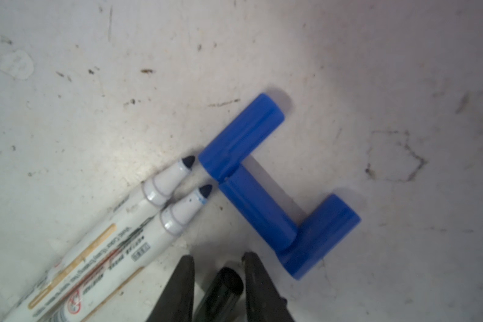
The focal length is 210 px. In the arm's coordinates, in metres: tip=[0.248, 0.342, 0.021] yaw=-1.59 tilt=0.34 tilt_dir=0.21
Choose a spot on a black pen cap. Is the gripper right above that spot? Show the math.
Black pen cap: at (221, 290)
Going straight down, the gripper lands at: (214, 259)
Gap right in the image ≈ 0.003 m
Gap up in the image ≈ -0.006 m
Image right, in the arm's axes = (cos(yaw), sin(yaw)) = (cos(-1.59), sin(-1.59)) = (-0.019, -1.000)
Image up, in the arm's axes = (-sin(yaw), cos(yaw)) = (1.000, -0.019)
Move = gap right * image right + gap up * image up = 0.003 * (-0.019, -1.000) + (-0.006) * (1.000, -0.019) = (-0.006, -0.003) m
Goal = tip + move = (0.248, 0.342) + (-0.006, -0.003) = (0.242, 0.339) m
Length of the move = sqrt((-0.006)^2 + (-0.003)^2) = 0.007 m
Lined up (within 0.02 m)? 0.007 < 0.02, so yes
